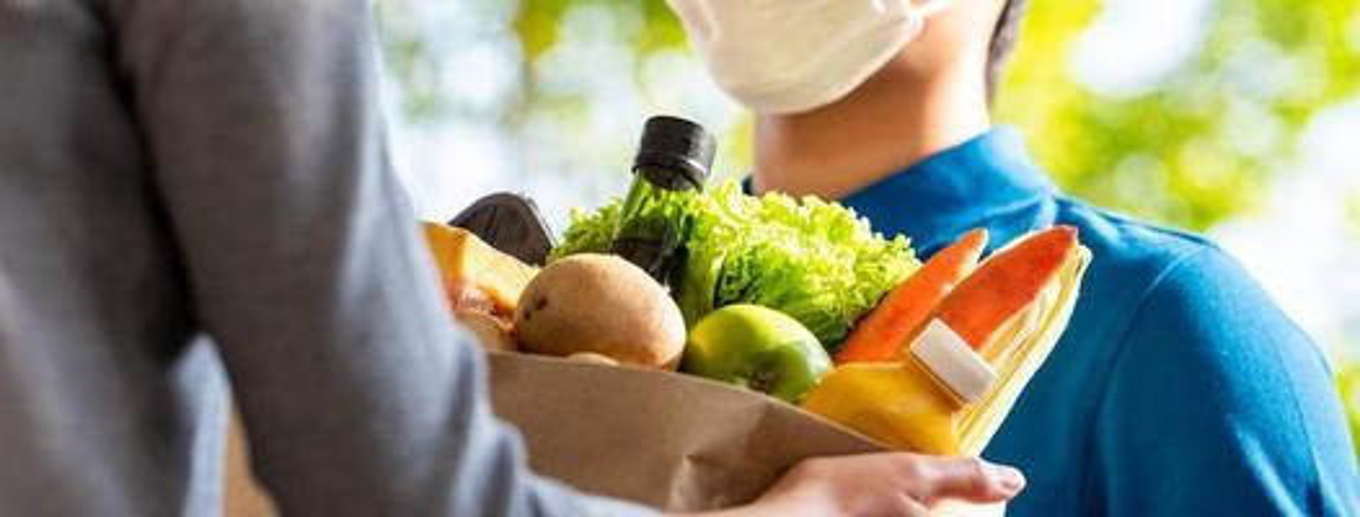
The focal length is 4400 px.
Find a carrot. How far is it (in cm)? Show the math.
Location: (911, 303)
Edge pixels: (836, 363), (986, 231)
Span in pixels = √((986 - 836)² + (363 - 231)²) = 200 px
Real span ≈ 8.5 cm
Distance from the camera = focal length × real span / span in pixels = 4400 × 8.5 / 200 = 187.0 cm
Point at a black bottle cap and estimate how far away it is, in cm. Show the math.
Location: (676, 153)
Edge pixels: (639, 143), (712, 164)
Span in pixels = √((712 - 639)² + (164 - 143)²) = 76 px
Real span ≈ 3.3 cm
Distance from the camera = focal length × real span / span in pixels = 4400 × 3.3 / 76 = 191.1 cm
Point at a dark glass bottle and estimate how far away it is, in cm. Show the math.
Location: (655, 189)
Edge pixels: (642, 267), (683, 120)
Span in pixels = √((683 - 642)² + (267 - 120)²) = 153 px
Real span ≈ 6.8 cm
Distance from the camera = focal length × real span / span in pixels = 4400 × 6.8 / 153 = 195.6 cm
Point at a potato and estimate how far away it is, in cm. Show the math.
Location: (601, 314)
Edge pixels: (520, 298), (683, 329)
Span in pixels = √((683 - 520)² + (329 - 298)²) = 166 px
Real span ≈ 6.8 cm
Distance from the camera = focal length × real span / span in pixels = 4400 × 6.8 / 166 = 180.2 cm
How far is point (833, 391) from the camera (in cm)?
177.3
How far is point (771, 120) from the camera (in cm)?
252.6
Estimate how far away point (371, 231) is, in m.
1.511
